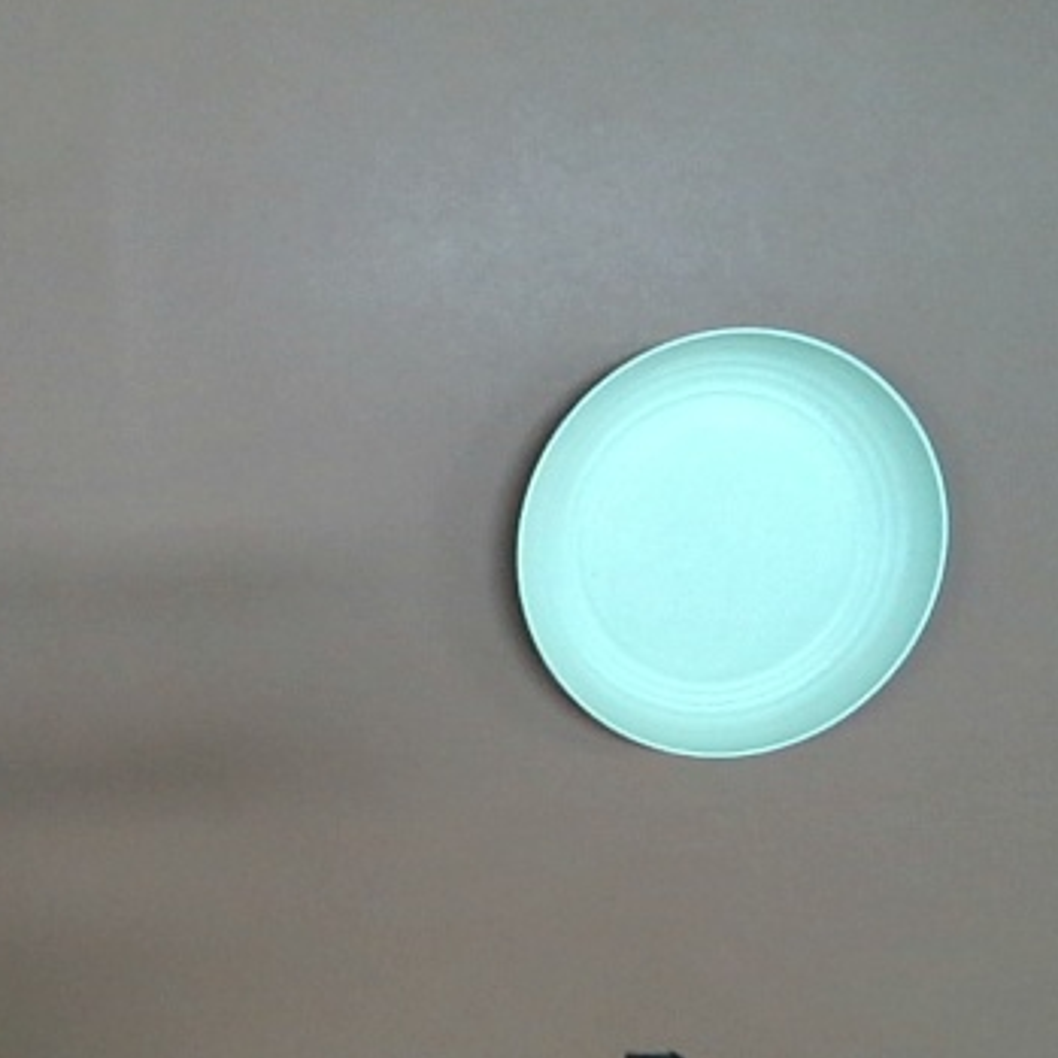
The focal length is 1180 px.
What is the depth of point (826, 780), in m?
0.658
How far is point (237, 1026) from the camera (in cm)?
69.6
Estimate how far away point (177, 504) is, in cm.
62.5
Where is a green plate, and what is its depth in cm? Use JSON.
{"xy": [735, 507], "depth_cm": 61.9}
